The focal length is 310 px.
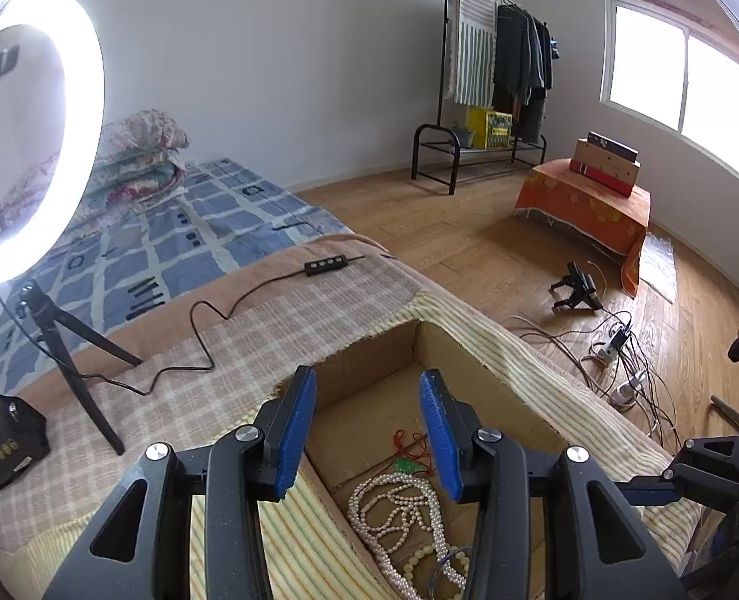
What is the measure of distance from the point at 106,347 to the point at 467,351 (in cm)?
40.6

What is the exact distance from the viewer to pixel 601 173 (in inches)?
48.04

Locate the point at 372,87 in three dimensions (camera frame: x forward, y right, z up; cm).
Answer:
(151.3, 2.0, 126.3)

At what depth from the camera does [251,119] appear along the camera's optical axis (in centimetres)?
123.8

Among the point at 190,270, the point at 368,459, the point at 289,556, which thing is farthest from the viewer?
the point at 190,270

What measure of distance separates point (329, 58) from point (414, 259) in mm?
1208

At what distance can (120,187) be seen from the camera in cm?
66.9

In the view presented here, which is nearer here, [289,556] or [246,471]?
[246,471]

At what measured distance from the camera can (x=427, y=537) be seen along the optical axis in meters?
0.191

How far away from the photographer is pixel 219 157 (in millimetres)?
1248

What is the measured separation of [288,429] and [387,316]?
12.70 inches

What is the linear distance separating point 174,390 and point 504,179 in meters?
2.346

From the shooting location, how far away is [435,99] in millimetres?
1830

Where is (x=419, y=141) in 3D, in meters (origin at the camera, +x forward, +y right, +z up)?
(1.819, 0.333, 1.045)

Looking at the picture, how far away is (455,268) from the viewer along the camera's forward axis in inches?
42.84

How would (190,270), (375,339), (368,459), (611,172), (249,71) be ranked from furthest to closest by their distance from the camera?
(611,172) > (249,71) > (190,270) > (375,339) > (368,459)

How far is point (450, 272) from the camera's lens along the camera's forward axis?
3.487 ft

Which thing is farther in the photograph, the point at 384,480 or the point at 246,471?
the point at 384,480

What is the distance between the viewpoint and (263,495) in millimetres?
65

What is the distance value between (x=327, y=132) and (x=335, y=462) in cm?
171.1

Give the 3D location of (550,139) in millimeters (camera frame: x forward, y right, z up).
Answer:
(2315, 1768, 1560)

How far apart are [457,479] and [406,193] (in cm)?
171.9

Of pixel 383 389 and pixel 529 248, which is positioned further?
pixel 529 248
